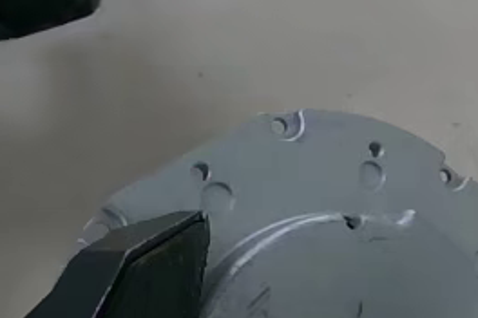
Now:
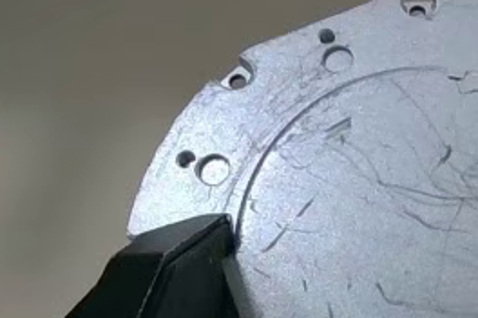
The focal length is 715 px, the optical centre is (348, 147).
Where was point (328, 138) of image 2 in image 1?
[251, 315]
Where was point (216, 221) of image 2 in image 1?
on the gripper
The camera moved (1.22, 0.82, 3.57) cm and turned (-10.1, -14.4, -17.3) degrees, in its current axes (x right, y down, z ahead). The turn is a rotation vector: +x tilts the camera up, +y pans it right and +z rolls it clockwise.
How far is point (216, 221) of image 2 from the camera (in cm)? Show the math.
In image 1: it moves with the camera, so can't triangulate
Depth by eye ~ 9.6 cm
